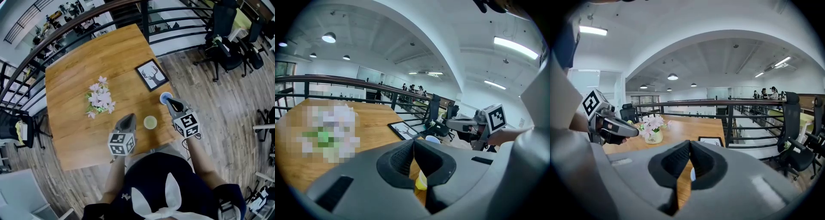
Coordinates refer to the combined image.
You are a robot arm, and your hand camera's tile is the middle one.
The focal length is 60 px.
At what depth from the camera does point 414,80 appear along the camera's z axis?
19.407ft

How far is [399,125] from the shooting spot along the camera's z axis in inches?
18.72

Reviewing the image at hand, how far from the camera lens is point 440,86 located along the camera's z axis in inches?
200.76

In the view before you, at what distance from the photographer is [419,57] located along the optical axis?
11.781 ft

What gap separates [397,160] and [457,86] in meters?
4.166

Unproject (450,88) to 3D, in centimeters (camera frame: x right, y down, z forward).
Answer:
(296.7, -164.1, 461.2)

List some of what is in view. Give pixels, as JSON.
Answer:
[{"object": "yellow cup", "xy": [421, 181]}]

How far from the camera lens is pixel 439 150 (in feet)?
0.215

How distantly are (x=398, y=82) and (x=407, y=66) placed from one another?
68.26 inches

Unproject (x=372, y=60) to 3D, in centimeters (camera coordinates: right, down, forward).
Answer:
(-309.6, -371.0, 384.0)

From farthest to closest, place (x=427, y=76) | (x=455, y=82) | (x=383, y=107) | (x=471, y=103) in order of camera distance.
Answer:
(x=427, y=76), (x=471, y=103), (x=455, y=82), (x=383, y=107)

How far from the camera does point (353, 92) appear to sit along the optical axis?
11.612 ft

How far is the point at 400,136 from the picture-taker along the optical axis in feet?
1.184

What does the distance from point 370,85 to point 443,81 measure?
18.126 ft

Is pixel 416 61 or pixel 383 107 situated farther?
pixel 416 61

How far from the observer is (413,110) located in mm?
3020

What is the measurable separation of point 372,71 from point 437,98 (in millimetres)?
5678

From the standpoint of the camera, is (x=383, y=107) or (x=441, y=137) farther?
(x=441, y=137)
